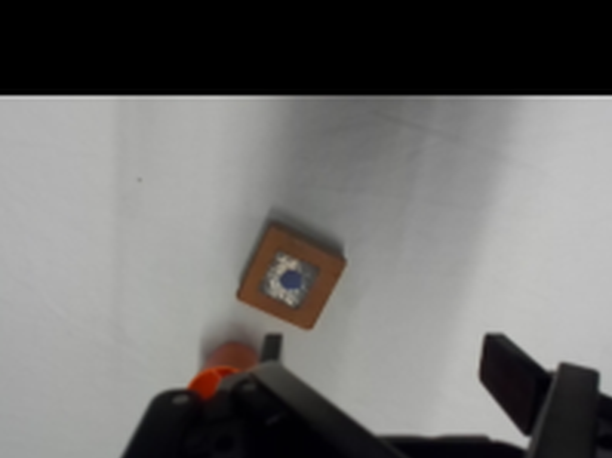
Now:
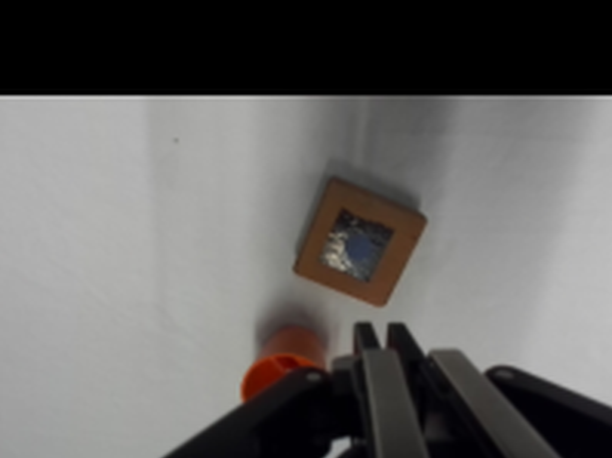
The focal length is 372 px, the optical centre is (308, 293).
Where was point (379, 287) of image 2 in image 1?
[307, 314]
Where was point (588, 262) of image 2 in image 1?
[473, 301]
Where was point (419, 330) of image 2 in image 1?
[342, 350]
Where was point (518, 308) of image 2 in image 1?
[420, 335]
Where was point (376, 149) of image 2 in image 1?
[310, 201]
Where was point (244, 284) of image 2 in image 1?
[193, 305]
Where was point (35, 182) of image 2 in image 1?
[3, 205]
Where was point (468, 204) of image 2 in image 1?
[382, 249]
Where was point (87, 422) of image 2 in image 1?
[33, 428]
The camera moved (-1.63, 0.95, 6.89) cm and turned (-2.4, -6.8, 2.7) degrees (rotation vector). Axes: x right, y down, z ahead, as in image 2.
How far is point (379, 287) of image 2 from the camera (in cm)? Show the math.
Same point in image 1: (307, 314)
Lens distortion: small
Corrected for the turn = (307, 314) rotated by (2.4, 6.8, -2.7) degrees = (352, 297)
Shift in x = 352 − 379 = -27 px
Pixels from centre = 352 − 308 = 44 px
Depth = (focal length × move right − pixels from centre × move ahead) / shift = (372 × (-1.63) − 44 × 6.89) / (-27) = (-606.36 − 303.16) / (-27) = -909.52 / (-27) = 33.7 cm
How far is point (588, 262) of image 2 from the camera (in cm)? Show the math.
Same point in image 1: (473, 301)
Lens distortion: small
Corrected for the turn = (473, 301) rotated by (2.4, 6.8, -2.7) degrees = (529, 276)
Shift in x = 529 − 588 = -59 px
Pixels from centre = 529 − 308 = 221 px
Depth = (focal length × move right − pixels from centre × move ahead) / shift = (372 × (-1.63) − 221 × 6.89) / (-59) = (-606.36 − 1522.69) / (-59) = -2129.05 / (-59) = 36.1 cm
